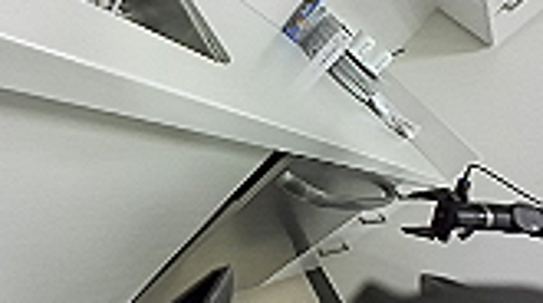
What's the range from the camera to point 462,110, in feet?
4.3 ft
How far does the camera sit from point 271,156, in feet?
1.7 ft
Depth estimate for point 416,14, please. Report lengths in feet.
4.4 ft
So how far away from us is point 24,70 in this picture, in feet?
0.6 ft
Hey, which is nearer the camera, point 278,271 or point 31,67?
Point 31,67
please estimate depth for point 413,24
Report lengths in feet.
4.5 ft
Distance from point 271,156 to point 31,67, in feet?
1.2 ft
